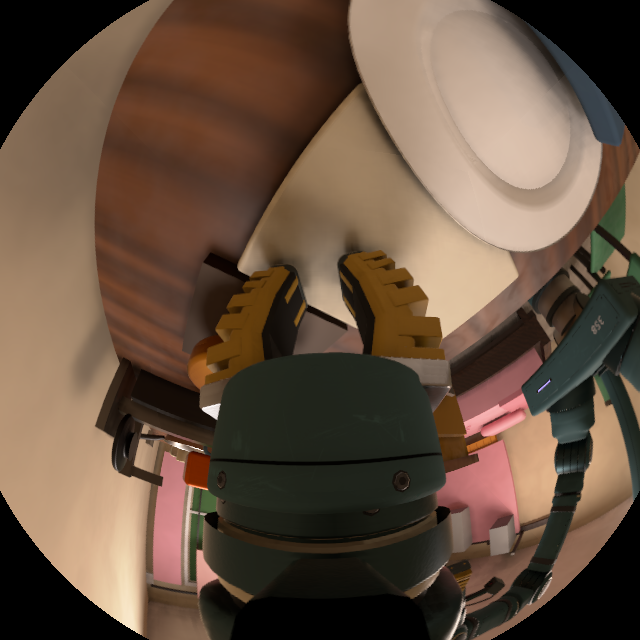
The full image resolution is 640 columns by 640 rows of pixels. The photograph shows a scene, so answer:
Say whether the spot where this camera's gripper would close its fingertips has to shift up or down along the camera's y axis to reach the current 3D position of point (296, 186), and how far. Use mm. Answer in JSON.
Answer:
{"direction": "up", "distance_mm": 50}

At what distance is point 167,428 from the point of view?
25.2cm

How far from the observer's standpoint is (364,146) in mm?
78

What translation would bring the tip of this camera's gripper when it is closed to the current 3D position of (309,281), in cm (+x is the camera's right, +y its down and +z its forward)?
(-0.7, -0.9, 1.7)

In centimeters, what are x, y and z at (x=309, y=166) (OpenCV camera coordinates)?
(-0.5, -7.2, 8.5)

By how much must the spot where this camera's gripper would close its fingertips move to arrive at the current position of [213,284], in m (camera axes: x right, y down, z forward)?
(-0.075, -0.010, 0.021)

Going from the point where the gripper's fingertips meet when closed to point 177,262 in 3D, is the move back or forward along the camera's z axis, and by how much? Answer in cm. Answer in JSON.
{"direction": "forward", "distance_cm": 2.1}

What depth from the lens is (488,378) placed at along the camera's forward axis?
1.422 m

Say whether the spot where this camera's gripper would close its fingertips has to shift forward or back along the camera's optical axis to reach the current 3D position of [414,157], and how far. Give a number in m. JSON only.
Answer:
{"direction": "back", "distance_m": 0.043}

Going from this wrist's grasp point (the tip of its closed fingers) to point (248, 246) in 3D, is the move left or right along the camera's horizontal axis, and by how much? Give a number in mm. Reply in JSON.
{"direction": "left", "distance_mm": 42}

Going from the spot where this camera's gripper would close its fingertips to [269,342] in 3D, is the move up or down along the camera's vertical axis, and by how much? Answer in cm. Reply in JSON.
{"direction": "down", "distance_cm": 2.3}

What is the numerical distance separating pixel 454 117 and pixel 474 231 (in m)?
0.067

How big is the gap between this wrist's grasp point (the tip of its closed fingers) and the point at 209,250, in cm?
8.6

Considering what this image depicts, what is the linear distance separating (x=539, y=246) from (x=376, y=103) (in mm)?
148

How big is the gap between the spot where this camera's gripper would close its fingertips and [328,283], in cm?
2.1

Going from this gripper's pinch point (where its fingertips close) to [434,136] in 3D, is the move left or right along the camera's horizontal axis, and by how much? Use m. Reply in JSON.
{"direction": "right", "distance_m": 0.053}

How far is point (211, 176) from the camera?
3.85 inches

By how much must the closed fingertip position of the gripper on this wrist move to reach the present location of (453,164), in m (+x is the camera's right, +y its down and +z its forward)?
(0.066, -0.062, -0.043)

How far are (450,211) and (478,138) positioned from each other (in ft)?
0.176

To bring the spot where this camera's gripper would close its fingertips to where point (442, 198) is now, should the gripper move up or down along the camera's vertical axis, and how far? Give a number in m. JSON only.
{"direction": "up", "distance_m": 0.047}
